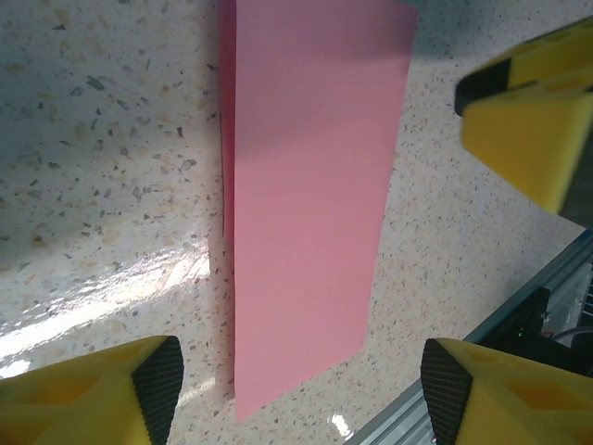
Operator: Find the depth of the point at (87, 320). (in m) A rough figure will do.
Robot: 0.13m.
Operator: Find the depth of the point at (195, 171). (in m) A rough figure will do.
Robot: 0.14m.
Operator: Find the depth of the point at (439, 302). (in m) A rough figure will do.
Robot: 0.29m.
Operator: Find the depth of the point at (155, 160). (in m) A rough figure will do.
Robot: 0.13m.
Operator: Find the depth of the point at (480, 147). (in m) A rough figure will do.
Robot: 0.12m.
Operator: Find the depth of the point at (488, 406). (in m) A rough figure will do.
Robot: 0.06m.
